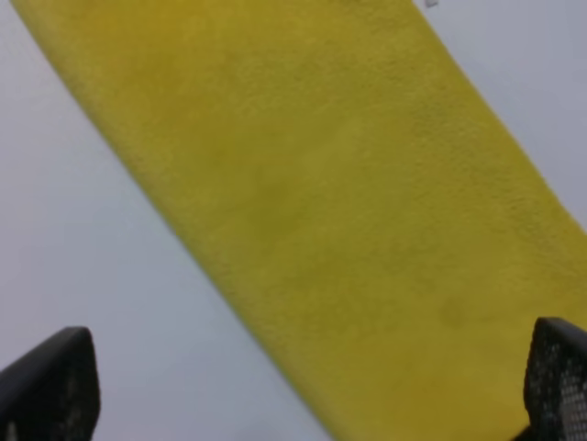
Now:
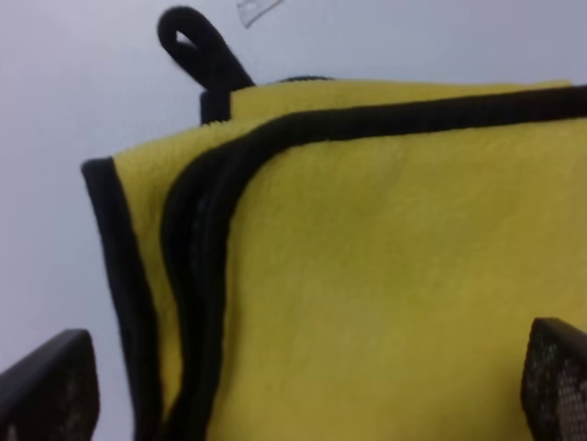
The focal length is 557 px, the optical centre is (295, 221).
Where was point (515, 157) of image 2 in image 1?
out of view
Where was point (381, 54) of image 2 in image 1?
out of view
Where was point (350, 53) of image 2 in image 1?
out of view
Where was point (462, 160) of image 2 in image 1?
out of view
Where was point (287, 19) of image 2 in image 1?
out of view
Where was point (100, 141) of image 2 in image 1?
out of view
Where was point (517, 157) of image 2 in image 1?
out of view
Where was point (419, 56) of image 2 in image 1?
out of view
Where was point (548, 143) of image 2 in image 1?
out of view
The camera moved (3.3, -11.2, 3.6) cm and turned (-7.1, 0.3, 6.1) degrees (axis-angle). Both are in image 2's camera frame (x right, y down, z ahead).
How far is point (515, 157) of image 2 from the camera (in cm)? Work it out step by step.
In image 1: out of view, so can't triangulate
Depth ≈ 17.4 cm
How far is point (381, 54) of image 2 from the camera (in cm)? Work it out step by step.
In image 1: out of view, so can't triangulate
Depth ≈ 20.1 cm
